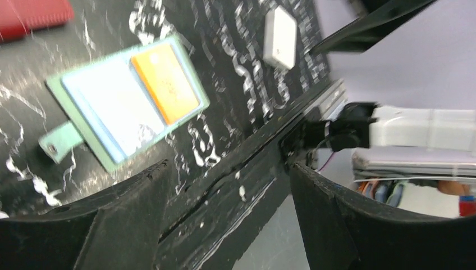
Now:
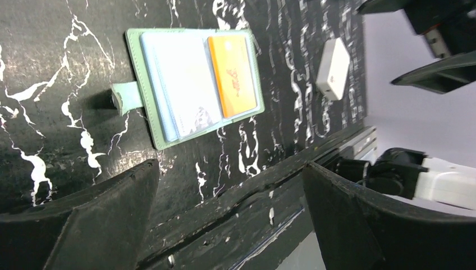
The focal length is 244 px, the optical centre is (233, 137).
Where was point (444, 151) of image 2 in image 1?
[407, 89]
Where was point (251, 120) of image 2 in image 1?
[199, 116]
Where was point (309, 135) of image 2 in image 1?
[266, 111]
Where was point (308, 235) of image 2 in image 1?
[285, 200]
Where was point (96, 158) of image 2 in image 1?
[54, 196]
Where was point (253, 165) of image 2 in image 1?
[212, 156]
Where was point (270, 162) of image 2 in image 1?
[229, 148]
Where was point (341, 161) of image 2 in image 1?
[306, 124]
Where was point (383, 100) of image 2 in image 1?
hidden
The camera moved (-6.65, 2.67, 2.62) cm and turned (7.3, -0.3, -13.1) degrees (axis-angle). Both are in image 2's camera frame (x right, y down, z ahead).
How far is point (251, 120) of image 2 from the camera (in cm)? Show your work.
Match in image 1: (199, 116)
Lens distortion: small
Corrected for the turn = (199, 116) rotated by (-7.3, 0.3, 13.1) degrees = (203, 140)
Disparity in x = 203 − 251 = -48 px
Pixels from centre = 203 − 233 = -30 px
Depth = (focal length × move right − pixels from centre × move ahead) / disparity = (244 × (-6.65) − (-30) × 2.62) / (-48) = (-1622.6 − (-78.6)) / (-48) = -1544 / (-48) = 32.2 cm
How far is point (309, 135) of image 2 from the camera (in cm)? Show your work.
Match in image 1: (266, 111)
Lens distortion: small
Corrected for the turn = (266, 111) rotated by (-7.3, 0.3, 13.1) degrees = (269, 150)
Disparity in x = 269 − 309 = -40 px
Pixels from centre = 269 − 233 = 36 px
Depth = (focal length × move right − pixels from centre × move ahead) / disparity = (244 × (-6.65) − 36 × 2.62) / (-40) = (-1622.6 − 94.32) / (-40) = -1716.92 / (-40) = 42.9 cm
